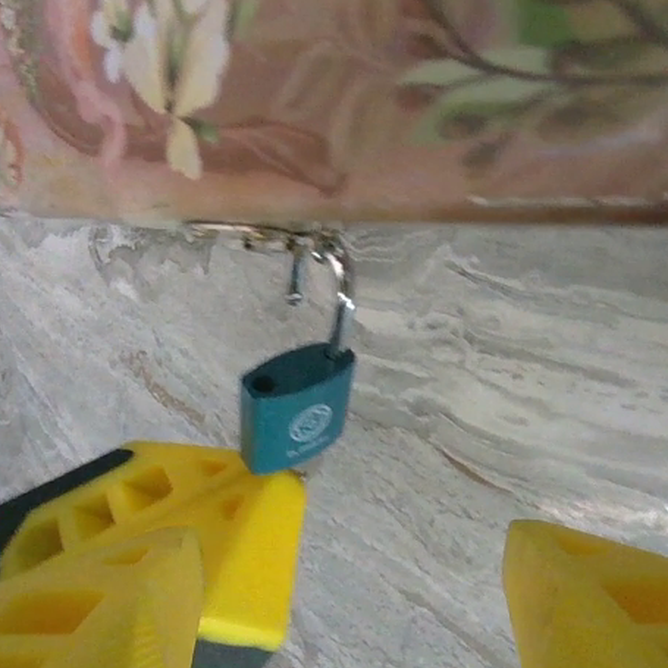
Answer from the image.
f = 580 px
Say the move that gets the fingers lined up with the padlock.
Go 1.1 centimetres left and 1.3 centimetres up.

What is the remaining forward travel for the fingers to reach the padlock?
About 2.7 centimetres, forward only.

